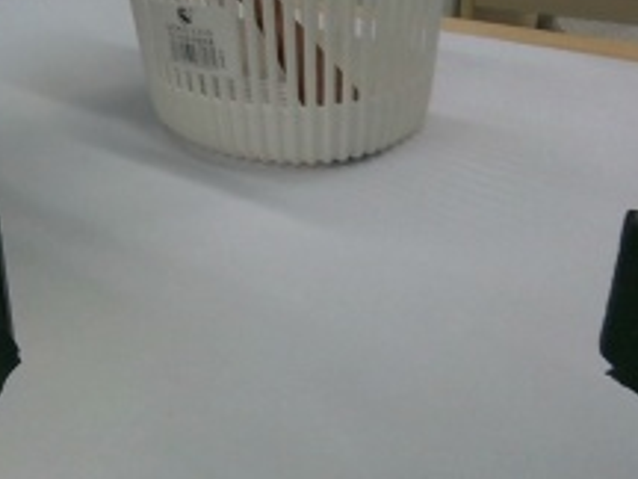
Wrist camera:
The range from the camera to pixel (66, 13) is 0.514 m.
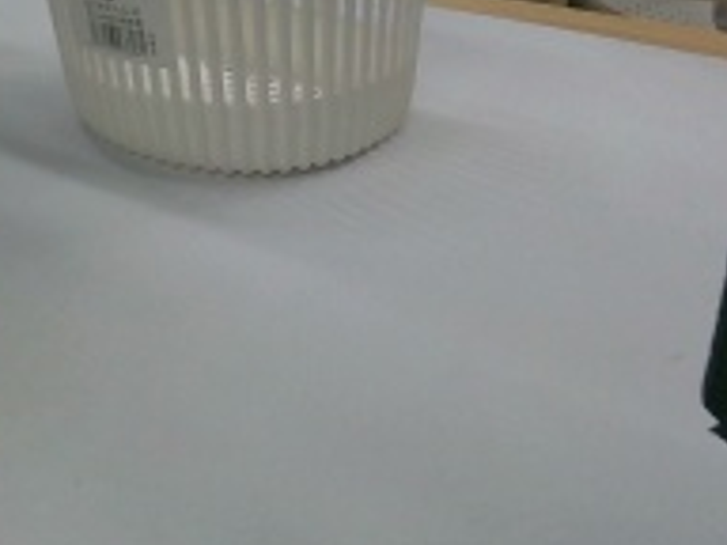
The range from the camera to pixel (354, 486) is 0.191 m.
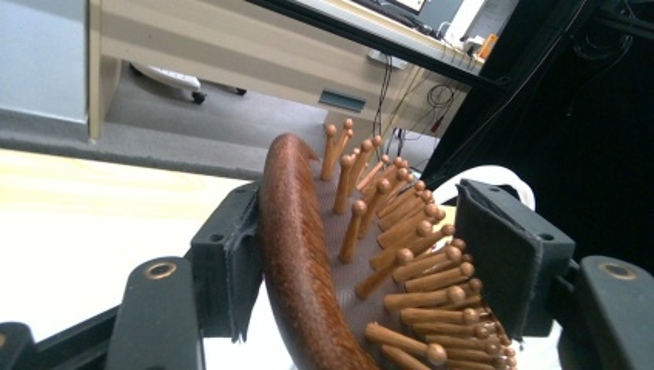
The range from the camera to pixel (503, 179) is 0.161 m.
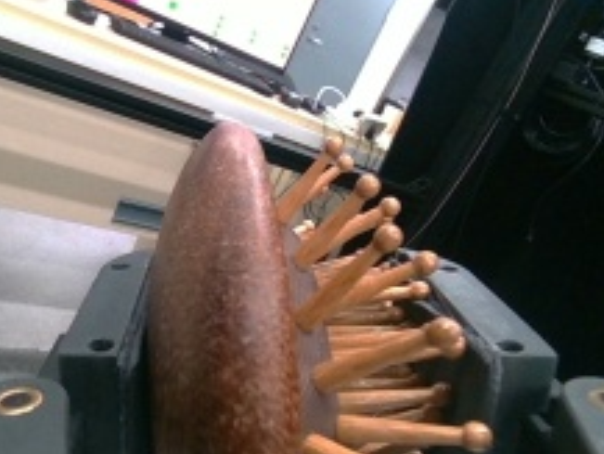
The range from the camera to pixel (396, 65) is 5.220 m.
